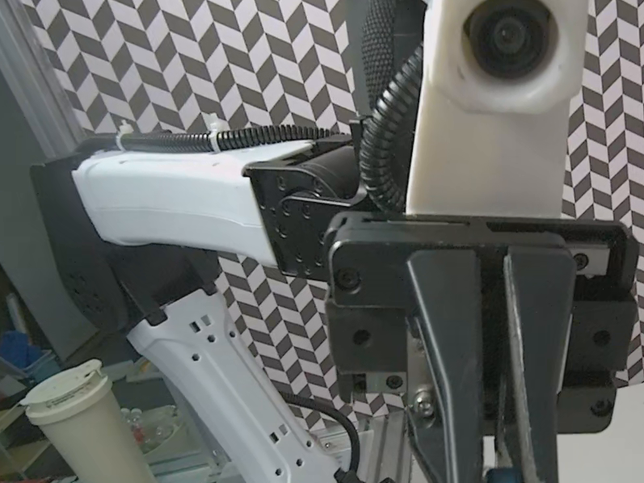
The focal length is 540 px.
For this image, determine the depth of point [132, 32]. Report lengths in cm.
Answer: 71.2 cm
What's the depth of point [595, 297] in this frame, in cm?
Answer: 16.4 cm
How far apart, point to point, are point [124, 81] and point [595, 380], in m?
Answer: 0.668 m
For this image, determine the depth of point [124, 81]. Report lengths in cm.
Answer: 73.1 cm
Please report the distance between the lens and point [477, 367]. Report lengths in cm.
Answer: 12.3 cm
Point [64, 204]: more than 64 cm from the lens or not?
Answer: no
